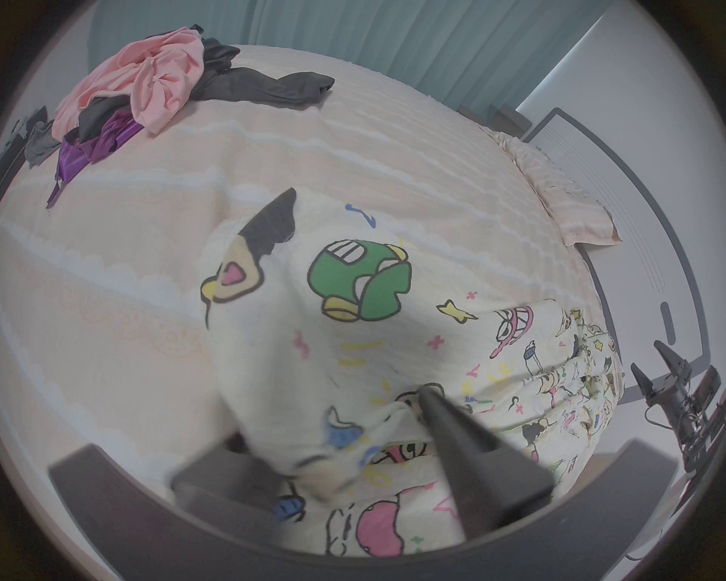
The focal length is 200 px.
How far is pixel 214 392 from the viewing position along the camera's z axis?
0.205 feet

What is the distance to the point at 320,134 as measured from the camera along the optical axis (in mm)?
160

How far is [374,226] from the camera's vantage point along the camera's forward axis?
0.489 ft

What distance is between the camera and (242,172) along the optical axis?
0.363ft

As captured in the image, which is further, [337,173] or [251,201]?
[337,173]

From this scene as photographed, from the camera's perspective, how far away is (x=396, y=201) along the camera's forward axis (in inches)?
5.95

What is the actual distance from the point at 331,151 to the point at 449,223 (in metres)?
0.126

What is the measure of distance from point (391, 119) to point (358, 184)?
0.229 m

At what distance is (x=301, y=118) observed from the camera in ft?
0.540

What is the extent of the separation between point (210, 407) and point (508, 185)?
582 mm

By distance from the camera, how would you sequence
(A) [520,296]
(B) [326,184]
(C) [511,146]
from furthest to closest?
(C) [511,146] → (A) [520,296] → (B) [326,184]

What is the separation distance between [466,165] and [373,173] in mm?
236

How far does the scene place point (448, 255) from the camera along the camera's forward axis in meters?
0.147

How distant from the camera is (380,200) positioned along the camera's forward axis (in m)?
0.145

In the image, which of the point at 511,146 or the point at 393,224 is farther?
the point at 511,146

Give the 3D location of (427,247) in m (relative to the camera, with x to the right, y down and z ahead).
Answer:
(0.049, -0.033, 0.141)

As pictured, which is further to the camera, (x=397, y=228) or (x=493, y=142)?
(x=493, y=142)

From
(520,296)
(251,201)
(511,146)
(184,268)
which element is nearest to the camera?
(184,268)

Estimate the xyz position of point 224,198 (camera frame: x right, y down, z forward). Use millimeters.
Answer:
(-84, -57, 98)

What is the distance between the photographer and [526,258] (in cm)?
21.7

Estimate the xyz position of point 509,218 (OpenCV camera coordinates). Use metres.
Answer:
(0.227, -0.111, 0.247)

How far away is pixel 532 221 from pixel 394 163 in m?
0.345

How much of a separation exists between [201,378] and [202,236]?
71mm
